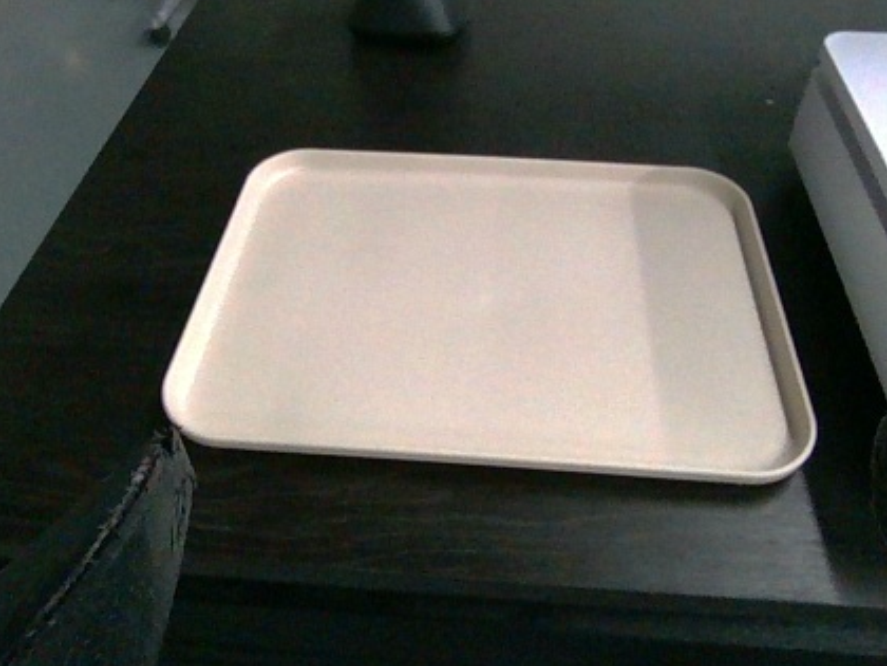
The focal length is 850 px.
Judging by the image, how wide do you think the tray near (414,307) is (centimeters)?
Approximately 30.3 cm
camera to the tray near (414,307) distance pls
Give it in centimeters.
Approximately 45.6 cm
